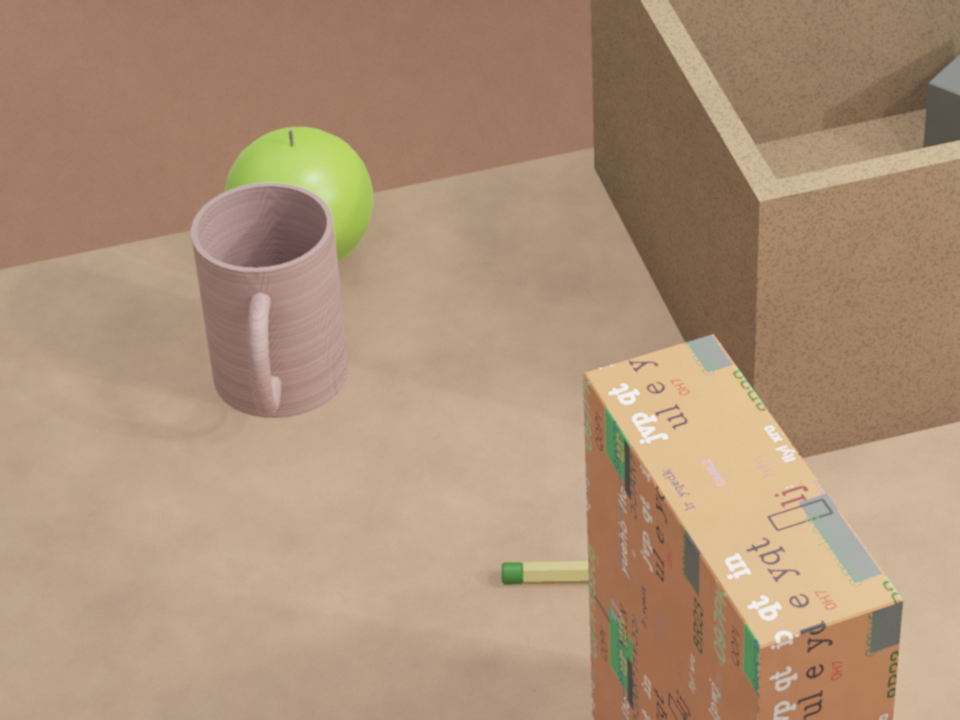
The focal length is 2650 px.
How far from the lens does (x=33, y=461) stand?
4.417 feet

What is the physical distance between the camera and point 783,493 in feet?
3.302

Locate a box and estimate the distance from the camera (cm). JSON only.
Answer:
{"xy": [721, 557], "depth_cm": 98.3}

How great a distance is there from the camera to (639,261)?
1443 mm

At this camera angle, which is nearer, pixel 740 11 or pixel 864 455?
pixel 864 455

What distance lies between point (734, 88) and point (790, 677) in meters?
0.580

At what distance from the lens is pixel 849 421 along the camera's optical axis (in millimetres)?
1314

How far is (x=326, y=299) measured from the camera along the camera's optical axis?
1.331 metres

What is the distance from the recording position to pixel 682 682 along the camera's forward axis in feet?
3.453

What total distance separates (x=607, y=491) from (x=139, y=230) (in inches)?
74.01

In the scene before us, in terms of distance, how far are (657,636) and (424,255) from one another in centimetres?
43.5

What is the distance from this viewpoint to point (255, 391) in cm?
130.2

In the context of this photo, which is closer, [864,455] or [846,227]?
[846,227]

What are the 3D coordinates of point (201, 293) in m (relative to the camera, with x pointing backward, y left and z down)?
(-1.336, 0.141, -0.034)

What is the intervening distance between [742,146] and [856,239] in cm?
6.9

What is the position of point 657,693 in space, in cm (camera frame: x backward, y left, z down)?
(-109.1, -7.3, 13.7)

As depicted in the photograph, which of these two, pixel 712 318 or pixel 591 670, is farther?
pixel 712 318

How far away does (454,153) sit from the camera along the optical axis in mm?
2976
